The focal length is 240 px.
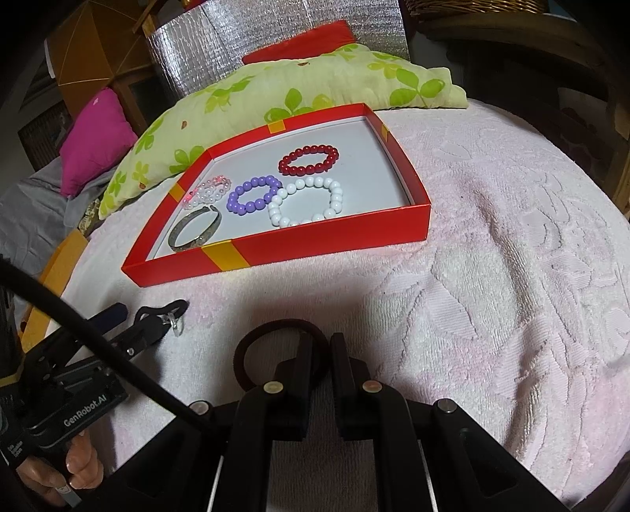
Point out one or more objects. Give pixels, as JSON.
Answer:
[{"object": "maroon hair band", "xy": [283, 327]}]

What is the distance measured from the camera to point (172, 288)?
7.21 inches

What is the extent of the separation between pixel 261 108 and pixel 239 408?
0.43 m

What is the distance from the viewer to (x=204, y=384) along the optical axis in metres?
0.12

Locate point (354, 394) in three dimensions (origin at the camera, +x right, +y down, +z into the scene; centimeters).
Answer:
(1.2, 4.0, 7.7)

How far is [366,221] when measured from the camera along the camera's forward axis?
136 millimetres

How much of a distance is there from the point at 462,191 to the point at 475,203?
0.061 ft

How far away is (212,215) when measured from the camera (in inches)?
8.88

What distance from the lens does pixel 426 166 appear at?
20.8 cm

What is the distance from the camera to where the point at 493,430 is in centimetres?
7.5

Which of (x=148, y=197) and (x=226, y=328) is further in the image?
(x=148, y=197)

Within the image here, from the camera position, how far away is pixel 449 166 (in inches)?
7.91

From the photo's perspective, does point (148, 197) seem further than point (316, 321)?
Yes

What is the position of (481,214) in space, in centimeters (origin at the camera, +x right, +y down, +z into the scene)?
(12.7, -5.0, 15.4)

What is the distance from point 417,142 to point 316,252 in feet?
0.68

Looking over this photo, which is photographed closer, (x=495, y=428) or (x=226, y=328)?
(x=495, y=428)

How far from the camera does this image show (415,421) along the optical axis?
0.07 m

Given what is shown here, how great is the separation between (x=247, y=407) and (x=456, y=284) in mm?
123
